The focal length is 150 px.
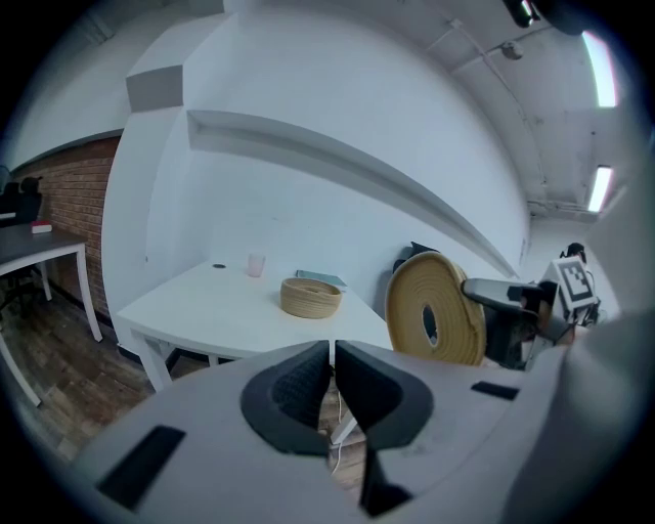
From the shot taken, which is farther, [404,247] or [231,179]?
[404,247]

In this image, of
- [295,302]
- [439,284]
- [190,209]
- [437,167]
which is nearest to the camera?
[439,284]

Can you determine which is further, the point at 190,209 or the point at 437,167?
the point at 437,167

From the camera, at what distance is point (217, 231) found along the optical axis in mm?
703

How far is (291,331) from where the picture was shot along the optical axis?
0.36 metres

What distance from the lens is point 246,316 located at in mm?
366

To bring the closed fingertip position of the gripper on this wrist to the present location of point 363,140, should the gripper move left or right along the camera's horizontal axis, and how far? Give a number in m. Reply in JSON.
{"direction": "right", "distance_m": 0.165}

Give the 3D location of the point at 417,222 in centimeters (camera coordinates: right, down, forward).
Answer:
(64.2, -28.3, 102.8)

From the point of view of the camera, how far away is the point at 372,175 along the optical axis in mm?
866

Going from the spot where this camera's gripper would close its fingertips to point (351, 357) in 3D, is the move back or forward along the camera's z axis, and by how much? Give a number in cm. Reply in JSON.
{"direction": "back", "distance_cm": 2.7}

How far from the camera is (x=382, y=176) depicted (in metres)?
0.88

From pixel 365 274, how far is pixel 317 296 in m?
0.61

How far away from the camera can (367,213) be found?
35.78 inches

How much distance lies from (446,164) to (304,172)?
38.65 inches

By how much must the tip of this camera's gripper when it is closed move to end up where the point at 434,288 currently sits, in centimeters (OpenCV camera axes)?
(15.6, -1.1, 10.2)

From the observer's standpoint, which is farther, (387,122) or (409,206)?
(409,206)

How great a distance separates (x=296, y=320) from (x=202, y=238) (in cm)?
70.5

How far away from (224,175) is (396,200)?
103.7cm

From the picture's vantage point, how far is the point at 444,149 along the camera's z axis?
79.7 centimetres

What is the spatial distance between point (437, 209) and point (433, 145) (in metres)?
0.49

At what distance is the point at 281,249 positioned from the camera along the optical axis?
0.82 metres

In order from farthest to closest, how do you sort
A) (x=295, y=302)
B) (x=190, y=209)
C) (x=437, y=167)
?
1. (x=437, y=167)
2. (x=190, y=209)
3. (x=295, y=302)

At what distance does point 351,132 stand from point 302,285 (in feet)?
2.49

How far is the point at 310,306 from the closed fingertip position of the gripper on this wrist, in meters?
0.35

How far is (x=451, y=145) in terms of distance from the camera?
808 mm

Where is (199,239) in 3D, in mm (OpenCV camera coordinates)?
(-699, -113, 680)

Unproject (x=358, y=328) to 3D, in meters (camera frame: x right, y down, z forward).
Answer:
(0.093, 0.213, 0.461)
